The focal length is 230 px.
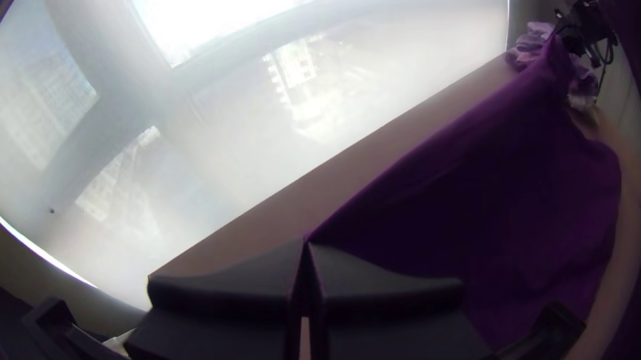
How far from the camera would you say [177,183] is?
41.4cm

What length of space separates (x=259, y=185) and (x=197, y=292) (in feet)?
1.54

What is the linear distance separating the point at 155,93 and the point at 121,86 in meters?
0.07

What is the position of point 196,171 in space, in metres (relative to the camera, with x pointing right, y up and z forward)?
(-0.212, 0.025, 0.420)

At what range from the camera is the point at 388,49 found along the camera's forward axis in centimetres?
42.3

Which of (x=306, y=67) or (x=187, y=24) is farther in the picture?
(x=306, y=67)

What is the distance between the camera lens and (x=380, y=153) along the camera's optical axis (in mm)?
339

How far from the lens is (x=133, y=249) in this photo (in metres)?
0.45

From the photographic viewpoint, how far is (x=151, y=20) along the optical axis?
21.7 centimetres

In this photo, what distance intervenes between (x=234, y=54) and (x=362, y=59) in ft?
0.85

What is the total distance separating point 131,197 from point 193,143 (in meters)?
0.18

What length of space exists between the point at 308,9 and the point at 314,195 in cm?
32.0

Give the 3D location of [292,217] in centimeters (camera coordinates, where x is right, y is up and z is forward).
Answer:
(-1.7, -4.6, 31.8)

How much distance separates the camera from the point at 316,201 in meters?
0.32

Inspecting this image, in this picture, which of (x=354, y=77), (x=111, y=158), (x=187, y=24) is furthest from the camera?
(x=354, y=77)

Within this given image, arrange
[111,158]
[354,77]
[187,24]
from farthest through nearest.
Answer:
[354,77] > [111,158] > [187,24]

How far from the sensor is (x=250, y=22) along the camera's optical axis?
29.4cm

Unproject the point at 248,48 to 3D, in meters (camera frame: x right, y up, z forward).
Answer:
(-0.091, 0.224, 0.323)

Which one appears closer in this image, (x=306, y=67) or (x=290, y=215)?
(x=290, y=215)

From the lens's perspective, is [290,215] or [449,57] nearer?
[290,215]

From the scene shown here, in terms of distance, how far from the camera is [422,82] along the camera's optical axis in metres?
0.47

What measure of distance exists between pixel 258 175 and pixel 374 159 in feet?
0.84

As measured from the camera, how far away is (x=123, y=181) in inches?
13.66
